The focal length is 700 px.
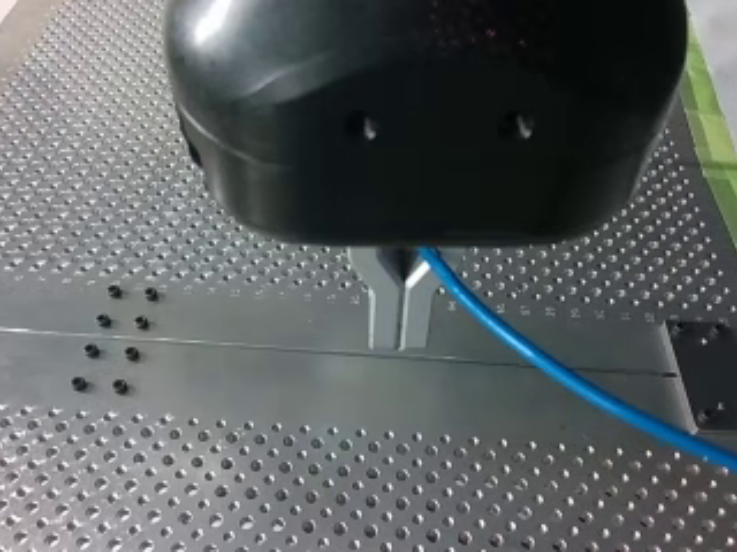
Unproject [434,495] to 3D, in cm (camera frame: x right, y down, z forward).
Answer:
(4.4, 14.6, 46.3)

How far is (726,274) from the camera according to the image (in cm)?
61.2

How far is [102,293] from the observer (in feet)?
1.866

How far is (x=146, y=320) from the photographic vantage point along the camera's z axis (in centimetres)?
54.9

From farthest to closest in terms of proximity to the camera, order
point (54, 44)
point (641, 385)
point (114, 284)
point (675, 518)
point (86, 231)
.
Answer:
point (54, 44)
point (86, 231)
point (114, 284)
point (641, 385)
point (675, 518)

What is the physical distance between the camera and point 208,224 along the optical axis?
2.062 ft

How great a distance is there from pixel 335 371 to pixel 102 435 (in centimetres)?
17.1

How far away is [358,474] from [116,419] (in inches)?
6.94

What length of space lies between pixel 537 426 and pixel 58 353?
0.361 metres

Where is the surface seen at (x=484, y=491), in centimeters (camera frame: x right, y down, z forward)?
(7.8, 14.4, 46.7)

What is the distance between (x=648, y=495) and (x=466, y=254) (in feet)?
0.799

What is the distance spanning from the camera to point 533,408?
51.3cm

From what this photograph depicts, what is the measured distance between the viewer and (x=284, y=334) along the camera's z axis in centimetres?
54.9

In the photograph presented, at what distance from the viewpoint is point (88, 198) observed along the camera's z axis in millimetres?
644

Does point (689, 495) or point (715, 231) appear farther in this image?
point (715, 231)

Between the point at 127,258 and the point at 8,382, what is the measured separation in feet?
0.467

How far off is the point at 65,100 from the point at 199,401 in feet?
1.380

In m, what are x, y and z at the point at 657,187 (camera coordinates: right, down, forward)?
(0.278, -0.085, 0.689)

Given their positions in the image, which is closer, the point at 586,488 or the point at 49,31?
the point at 586,488

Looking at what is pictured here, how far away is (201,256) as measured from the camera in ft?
1.974

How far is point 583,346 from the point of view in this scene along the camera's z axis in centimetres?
55.4

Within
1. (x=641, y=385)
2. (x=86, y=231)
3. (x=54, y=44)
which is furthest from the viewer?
(x=54, y=44)

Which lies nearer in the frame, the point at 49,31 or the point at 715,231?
the point at 715,231
